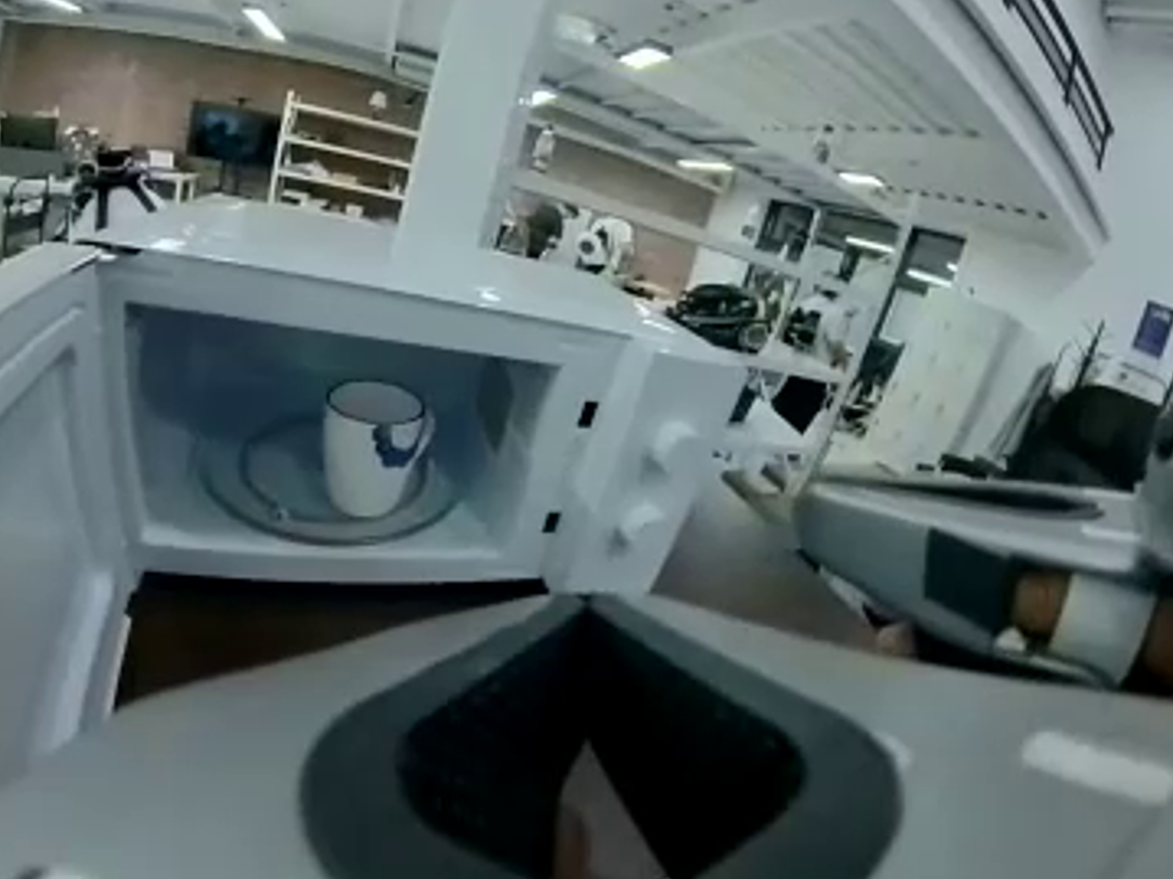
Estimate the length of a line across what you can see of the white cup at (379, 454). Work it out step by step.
Physical size ≈ 10.1 cm
Opposite edges: (379, 383), (379, 514)
Size in the image = 514 - 383 = 131 px
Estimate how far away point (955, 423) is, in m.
4.109
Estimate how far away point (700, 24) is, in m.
2.710
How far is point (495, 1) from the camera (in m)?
1.068
